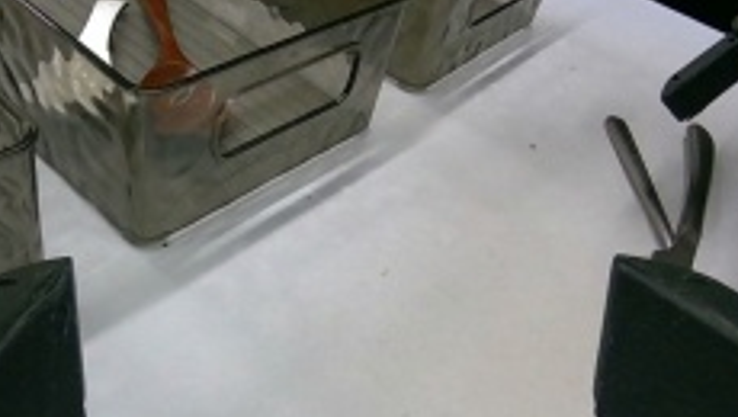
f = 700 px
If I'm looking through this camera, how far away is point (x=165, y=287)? ~26.2 cm
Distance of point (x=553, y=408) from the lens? ~26.7 cm
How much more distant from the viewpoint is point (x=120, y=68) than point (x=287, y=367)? ~10.4 cm
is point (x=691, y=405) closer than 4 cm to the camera no
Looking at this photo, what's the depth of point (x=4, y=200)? ~19.8 cm
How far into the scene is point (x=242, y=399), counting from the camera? ~23.6 cm
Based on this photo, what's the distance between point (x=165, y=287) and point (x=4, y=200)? ~7.8 cm
